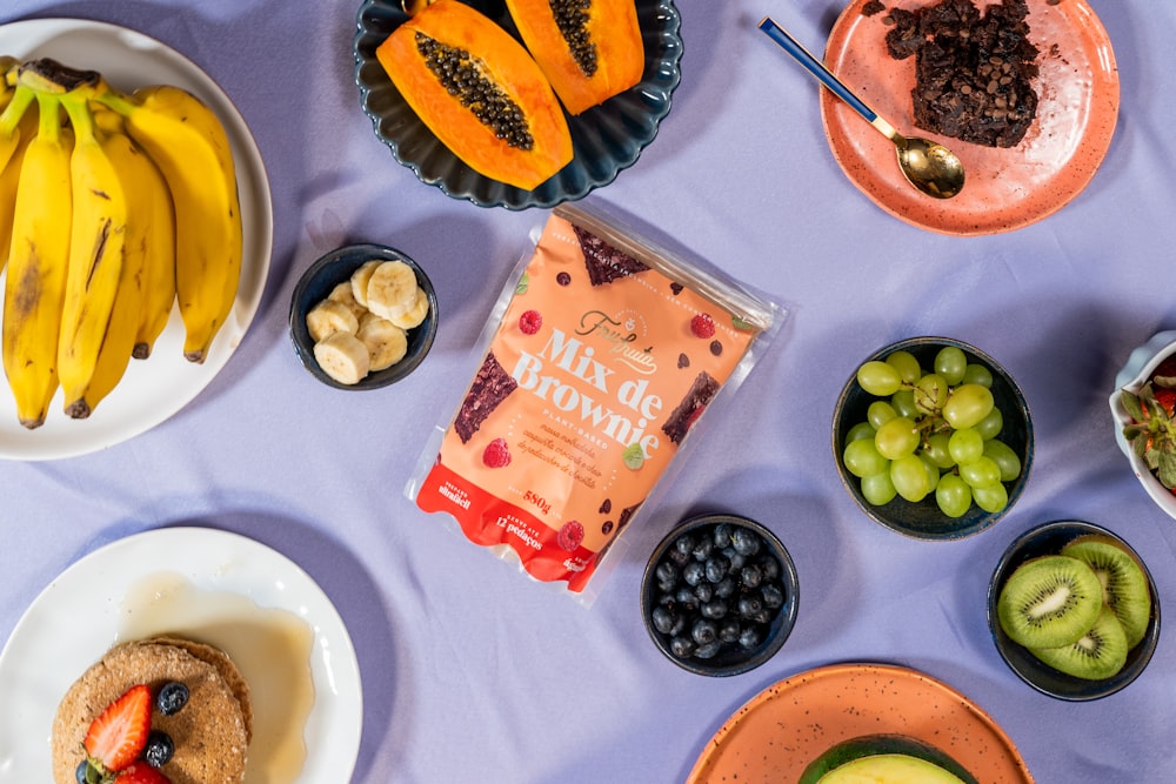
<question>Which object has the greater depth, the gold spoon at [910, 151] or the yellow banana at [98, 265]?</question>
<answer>gold spoon</answer>
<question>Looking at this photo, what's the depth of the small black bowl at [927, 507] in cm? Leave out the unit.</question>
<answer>68.4</answer>
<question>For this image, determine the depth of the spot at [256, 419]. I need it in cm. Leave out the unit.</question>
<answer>69.4</answer>
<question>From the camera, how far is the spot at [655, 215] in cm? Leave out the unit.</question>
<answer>69.3</answer>
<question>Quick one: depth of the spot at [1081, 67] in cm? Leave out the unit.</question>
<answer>66.6</answer>
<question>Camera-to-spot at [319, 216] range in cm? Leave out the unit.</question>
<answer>68.6</answer>
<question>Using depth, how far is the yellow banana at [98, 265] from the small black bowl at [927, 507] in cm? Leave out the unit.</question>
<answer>45.7</answer>
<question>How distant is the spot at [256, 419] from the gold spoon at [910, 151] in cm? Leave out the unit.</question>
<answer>40.1</answer>
